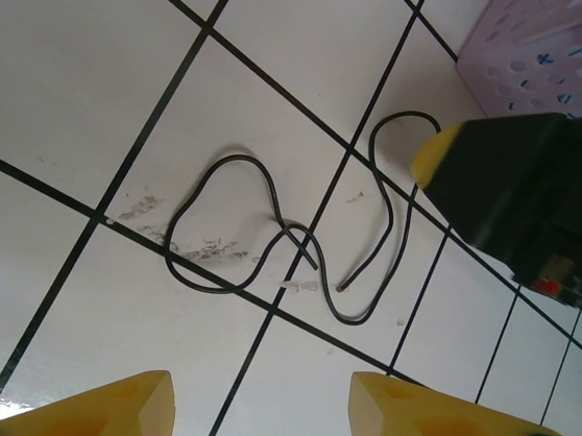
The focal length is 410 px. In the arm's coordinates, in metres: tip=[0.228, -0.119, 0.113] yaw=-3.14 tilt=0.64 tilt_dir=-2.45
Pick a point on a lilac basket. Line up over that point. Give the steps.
Lilac basket: at (525, 57)
Going straight down, the gripper lands at: (143, 301)
Error right in the picture ~ 0.202 m
Error up in the picture ~ 0.126 m
Picture right, in the arm's axes = (cos(yaw), sin(yaw)) = (cos(-3.14), sin(-3.14)) = (-1.000, -0.002)
Picture up, in the arm's axes = (-sin(yaw), cos(yaw)) = (0.002, -1.000)
Move = error right * picture right + error up * picture up = 0.202 * (-1.000, -0.002) + 0.126 * (0.002, -1.000) = (-0.202, -0.126) m
New position = tip + move = (0.228, -0.119) + (-0.202, -0.126) = (0.026, -0.245) m
Distance to move = sqrt((-0.202)**2 + (-0.126)**2) = 0.238 m
Lined up already (within 0.02 m)? 0.238 >= 0.02, so no
